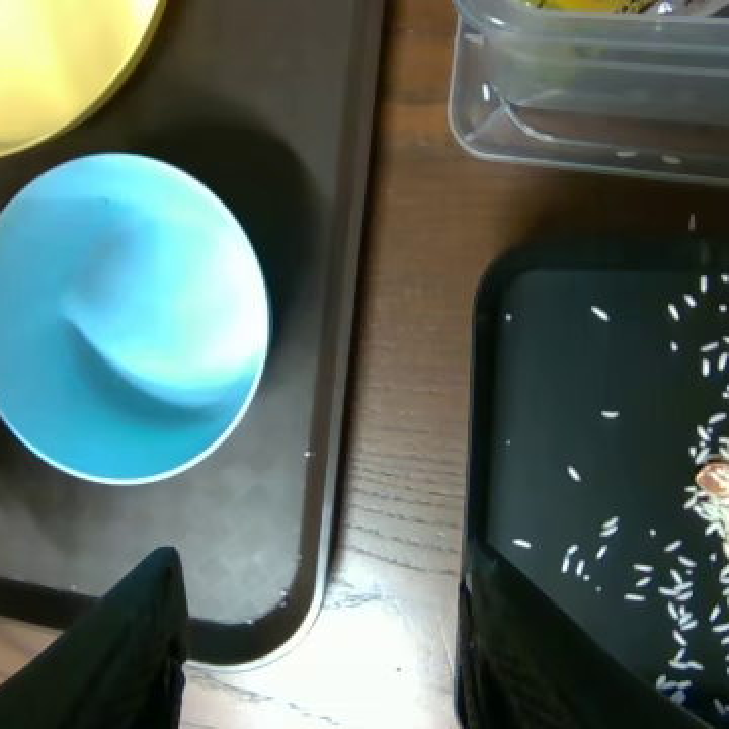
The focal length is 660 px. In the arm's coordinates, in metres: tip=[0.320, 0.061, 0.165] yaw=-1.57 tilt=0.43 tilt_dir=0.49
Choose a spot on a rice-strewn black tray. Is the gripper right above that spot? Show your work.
Rice-strewn black tray: at (570, 365)
Spot straight below the gripper: (405, 427)
Gap right in the image ≈ 0.062 m
Gap up in the image ≈ 0.027 m
Image right, in the arm's axes = (cos(yaw), sin(yaw)) = (cos(-1.57), sin(-1.57)) = (0.001, -1.000)
Image up, in the arm's axes = (-sin(yaw), cos(yaw)) = (1.000, 0.001)
Move = gap right × image right + gap up × image up = 0.062 × (0.001, -1.000) + 0.027 × (1.000, 0.001) = (0.027, -0.062) m
New position = tip + move = (0.320, 0.061) + (0.027, -0.062) = (0.347, -0.001) m
Length of the move = √(0.027² + (-0.062)²) = 0.068 m
Lined up (within 0.02 m)? 0.068 ≥ 0.02, so no
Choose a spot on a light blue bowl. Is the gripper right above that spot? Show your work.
Light blue bowl: at (120, 312)
Spot straight below the gripper: (405, 427)
Gap right in the image ≈ -0.123 m
Gap up in the image ≈ 0.046 m
Image right, in the arm's axes = (cos(yaw), sin(yaw)) = (cos(-1.57), sin(-1.57)) = (0.001, -1.000)
Image up, in the arm's axes = (-sin(yaw), cos(yaw)) = (1.000, 0.001)
Move = gap right × image right + gap up × image up = -0.123 × (0.001, -1.000) + 0.046 × (1.000, 0.001) = (0.046, 0.123) m
New position = tip + move = (0.320, 0.061) + (0.046, 0.123) = (0.366, 0.184) m
Length of the move = √(0.046² + 0.123²) = 0.131 m
Lined up (within 0.02 m)? 0.131 ≥ 0.02, so no
